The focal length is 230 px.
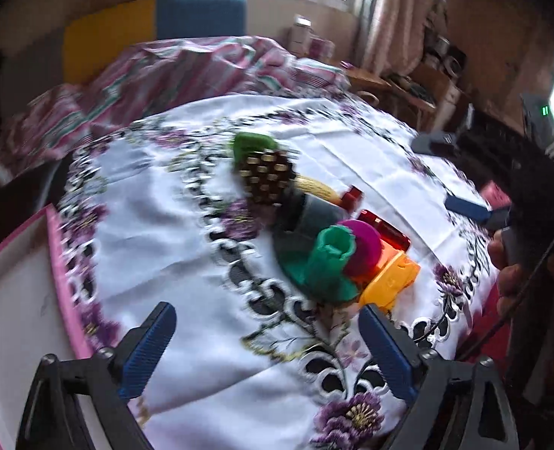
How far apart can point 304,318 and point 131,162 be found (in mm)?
311

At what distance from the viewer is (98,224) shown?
210 mm

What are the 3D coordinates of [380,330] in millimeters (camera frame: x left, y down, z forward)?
(-47, 47, 90)

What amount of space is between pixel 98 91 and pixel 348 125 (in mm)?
683

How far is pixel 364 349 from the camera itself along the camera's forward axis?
0.172 meters

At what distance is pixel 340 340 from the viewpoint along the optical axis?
17.6 centimetres

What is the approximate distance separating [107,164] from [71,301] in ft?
0.739

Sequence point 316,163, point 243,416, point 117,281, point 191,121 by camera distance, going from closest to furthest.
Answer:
1. point 243,416
2. point 117,281
3. point 316,163
4. point 191,121

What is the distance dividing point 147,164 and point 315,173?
24.2 centimetres

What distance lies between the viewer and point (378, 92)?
1.002 m

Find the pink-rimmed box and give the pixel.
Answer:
[22, 300]

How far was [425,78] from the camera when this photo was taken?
53.42 inches

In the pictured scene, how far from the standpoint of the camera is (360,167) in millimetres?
363

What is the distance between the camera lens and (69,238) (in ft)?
0.615

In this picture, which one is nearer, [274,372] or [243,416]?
[243,416]

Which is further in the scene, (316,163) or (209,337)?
(316,163)

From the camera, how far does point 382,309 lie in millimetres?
177

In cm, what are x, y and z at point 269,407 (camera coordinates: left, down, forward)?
(0.4, 13.3, 13.2)
